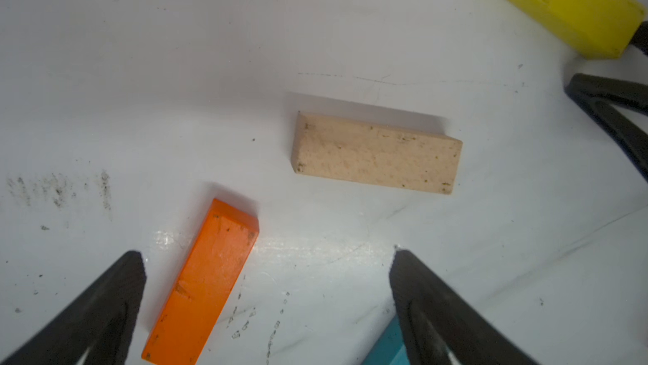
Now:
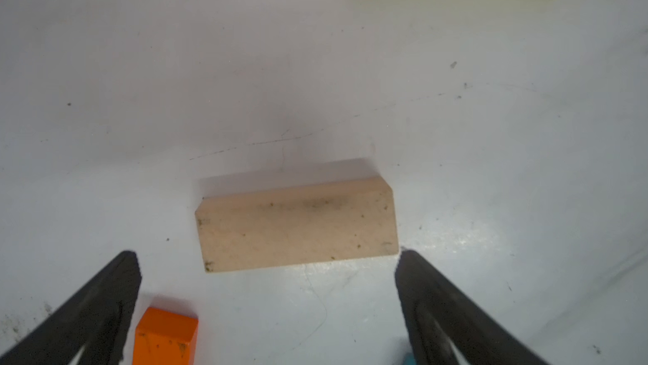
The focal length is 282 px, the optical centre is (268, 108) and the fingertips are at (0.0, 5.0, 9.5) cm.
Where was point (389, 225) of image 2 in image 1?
[452, 170]
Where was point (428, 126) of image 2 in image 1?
[490, 106]
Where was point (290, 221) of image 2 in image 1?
[381, 147]
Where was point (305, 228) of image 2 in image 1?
[390, 156]
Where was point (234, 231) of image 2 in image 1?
[333, 142]
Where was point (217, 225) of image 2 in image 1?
[320, 133]
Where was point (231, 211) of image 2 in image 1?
[336, 124]
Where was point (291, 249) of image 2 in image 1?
[374, 170]
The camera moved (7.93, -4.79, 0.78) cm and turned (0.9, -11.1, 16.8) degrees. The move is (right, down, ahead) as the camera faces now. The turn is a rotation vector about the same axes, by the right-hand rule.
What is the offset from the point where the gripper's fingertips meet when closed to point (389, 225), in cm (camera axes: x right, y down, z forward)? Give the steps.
Same point in image 1: (452, 170)
Lens distortion: small
Without the rotation = (452, 170) rotated by (-0.9, 11.1, -16.8) degrees = (556, 111)
Parallax in x = 556 - 389 = 167 px
Pixels from centre = 556 - 268 = 288 px
Depth = (focal length · move right - pixels from centre · move ahead) / parallax = (282 · 7.93 - 288 · 0.78) / 167 = (2236.26 - 224.64) / 167 = 2011.62 / 167 = 12.0 cm
Right of the camera ≈ 5.2 cm
Down from the camera ≈ 4.7 cm
From the fingertips = (right, down, depth) - fingertips = (5.2, 4.7, 12.0) - (0.0, 5.0, 9.5) = (5.2, -0.3, 2.5) cm
Is that point where the fingertips would close? no
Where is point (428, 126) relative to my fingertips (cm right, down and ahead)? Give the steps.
Same point in image 1: (490, 106)
Lens distortion: small
Without the rotation = (490, 106) rotated by (-0.9, 11.1, -16.8) degrees = (582, 25)
Parallax in x = 582 - 428 = 154 px
Pixels from centre = 582 - 268 = 314 px
Depth = (focal length · move right - pixels from centre · move ahead) / parallax = (282 · 7.93 - 314 · 0.78) / 154 = (2236.26 - 244.92) / 154 = 1991.34 / 154 = 12.9 cm
Right of the camera = (x - centre x) · depth / focal length = (428 - 268) · 12.9 / 282 = 7.3 cm
Down from the camera = (y - centre y) · depth / focal length = (126 - 108) · 12.9 / 282 = 0.8 cm
From the fingertips = (right, down, depth) - fingertips = (7.3, 0.8, 12.9) - (0.0, 5.0, 9.5) = (7.3, -4.2, 3.4) cm
Is that point where the fingertips would close? no
